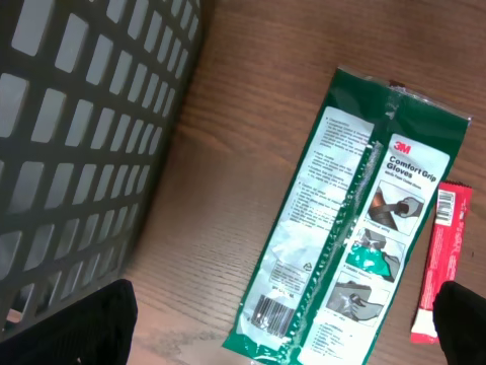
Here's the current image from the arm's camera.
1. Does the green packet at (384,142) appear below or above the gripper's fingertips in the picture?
Above.
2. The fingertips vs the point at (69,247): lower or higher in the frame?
Lower.
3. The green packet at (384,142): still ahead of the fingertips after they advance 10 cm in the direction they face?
Yes.
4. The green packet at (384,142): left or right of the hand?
Right.
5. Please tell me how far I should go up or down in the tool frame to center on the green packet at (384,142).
Down: 3.2 cm.
